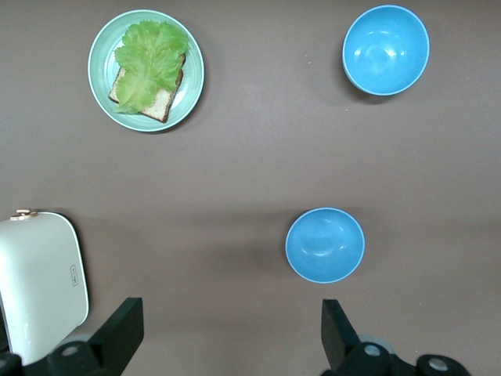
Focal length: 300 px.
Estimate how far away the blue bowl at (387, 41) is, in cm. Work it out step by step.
Actual size ≈ 13.1 cm
Opposite edges: (343, 50), (429, 50)
Size in pixels = 429 − 343 = 86 px
Distance = focal length × actual size / size in pixels = 300 × 13.1 / 86 = 45.7 cm
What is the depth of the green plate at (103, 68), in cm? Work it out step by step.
Actual size ≈ 20.0 cm
Opposite edges: (92, 44), (199, 97)
Size in pixels = √((199 − 92)² + (97 − 44)²) = 119 px
Distance = focal length × actual size / size in pixels = 300 × 20.0 / 119 = 50.4 cm
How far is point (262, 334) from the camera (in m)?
0.594
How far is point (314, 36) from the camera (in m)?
0.516
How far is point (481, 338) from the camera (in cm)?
58.2
